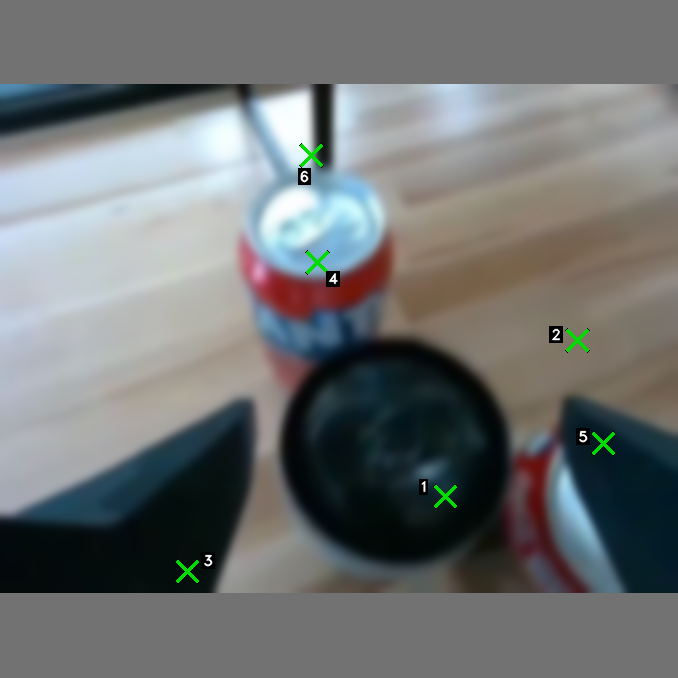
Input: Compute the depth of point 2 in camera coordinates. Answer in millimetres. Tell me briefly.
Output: About 296 millimetres from the camera.
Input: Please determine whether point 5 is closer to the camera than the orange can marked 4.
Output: yes
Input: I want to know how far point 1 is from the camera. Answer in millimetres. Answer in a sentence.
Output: I'd estimate 102 millimetres.
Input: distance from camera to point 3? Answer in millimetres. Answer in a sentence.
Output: The camera is 77 millimetres from point 3.
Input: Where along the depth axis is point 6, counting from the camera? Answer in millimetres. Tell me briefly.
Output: Looks like 370 millimetres.
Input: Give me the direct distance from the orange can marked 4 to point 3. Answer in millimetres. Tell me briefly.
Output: ~117 millimetres
